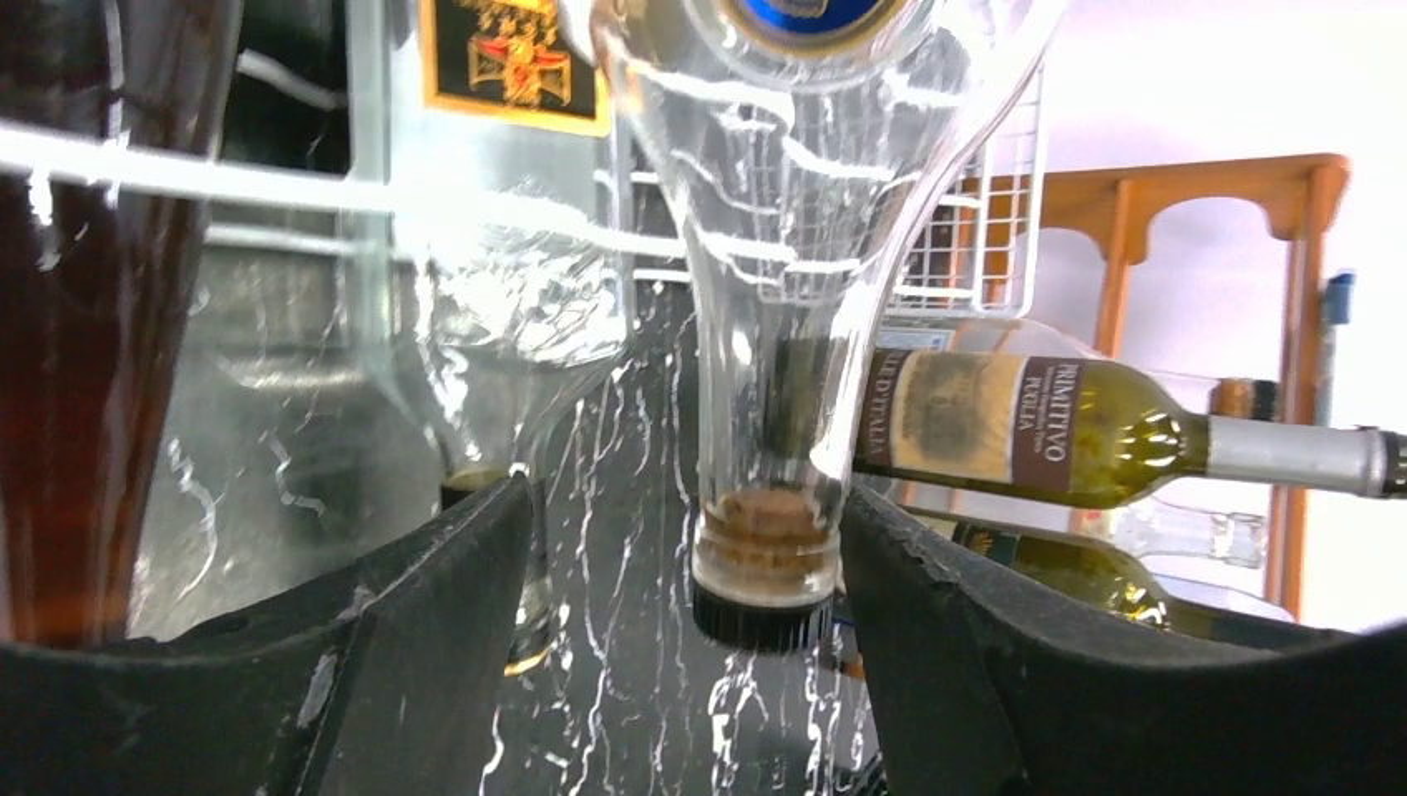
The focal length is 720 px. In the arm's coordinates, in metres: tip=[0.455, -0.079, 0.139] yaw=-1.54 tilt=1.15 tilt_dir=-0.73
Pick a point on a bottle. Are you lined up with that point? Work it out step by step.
Bottle: pixel (481, 103)
Where the gripper would land if lowered vertically: (679, 490)
Error right in the image: about -0.004 m
Error up in the image: about 0.082 m
Image right, in the arm's axes = (cos(yaw), sin(yaw)) = (cos(-1.54), sin(-1.54)) = (0.031, -1.000)
Image up, in the arm's axes = (-sin(yaw), cos(yaw)) = (1.000, 0.031)
Move = error right * image right + error up * image up = -0.004 * (0.031, -1.000) + 0.082 * (1.000, 0.031) = (0.082, 0.007) m
Goal = tip + move = (0.455, -0.079) + (0.082, 0.007) = (0.537, -0.072) m
Distance to move = sqrt(0.082^2 + 0.007^2) = 0.082 m
Lined up (within 0.02 m)? 0.082 >= 0.02, so no
